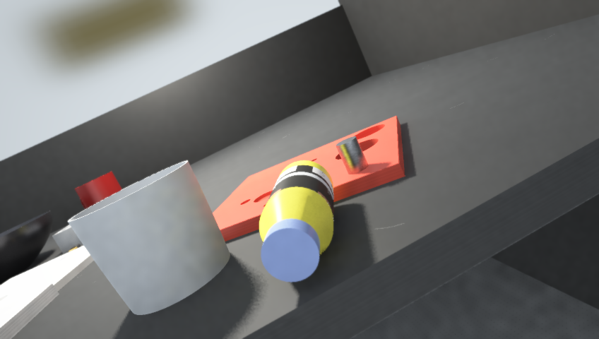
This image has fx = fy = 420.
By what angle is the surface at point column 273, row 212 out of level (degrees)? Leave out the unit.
27
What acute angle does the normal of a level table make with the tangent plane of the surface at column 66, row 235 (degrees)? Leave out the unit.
1
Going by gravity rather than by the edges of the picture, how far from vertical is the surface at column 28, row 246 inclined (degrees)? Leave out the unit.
44
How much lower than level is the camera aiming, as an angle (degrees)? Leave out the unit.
11
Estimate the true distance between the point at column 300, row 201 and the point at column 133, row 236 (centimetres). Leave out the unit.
12
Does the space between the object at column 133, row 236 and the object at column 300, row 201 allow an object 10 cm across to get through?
No
